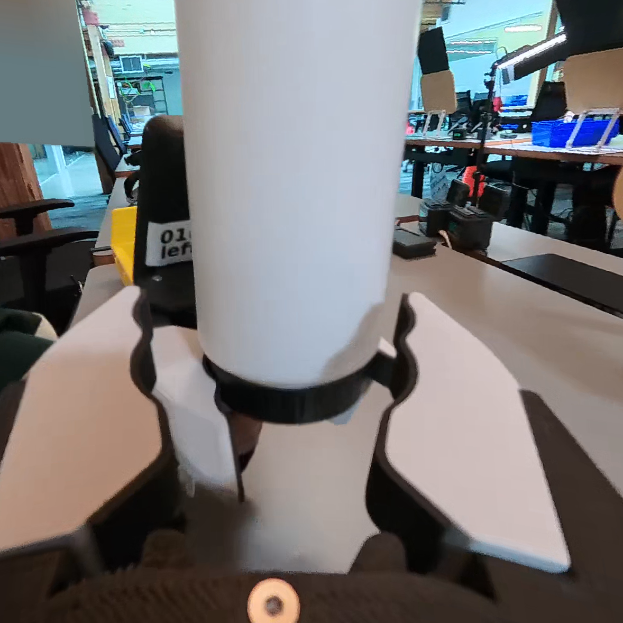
[request] Kindly provide the distance between point (x=356, y=310) and point (x=244, y=52). [mm]
[reply] My estimate is 79 millimetres.
[request] distance camera point (x=244, y=141)
[mm]
[reply] I'd say 111 millimetres.
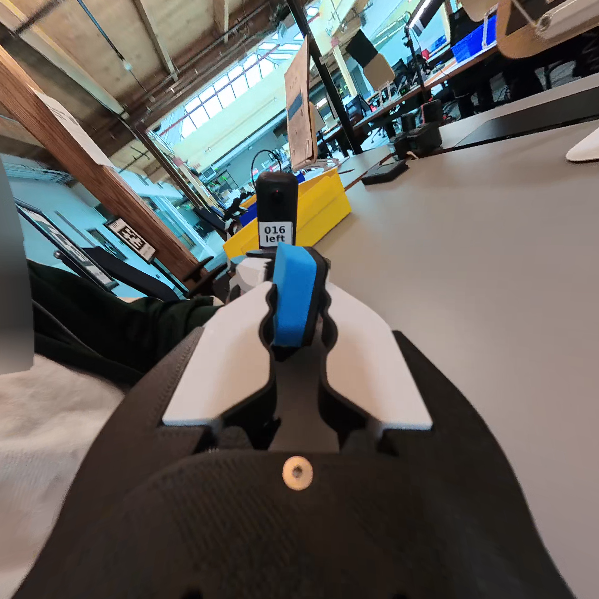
[request] Kindly provide the distance between point (x=298, y=6) and point (x=293, y=143). [mm]
[reply] My estimate is 641 millimetres.
[request] distance camera point (x=582, y=5)
[mm]
[reply] I'd say 202 millimetres.
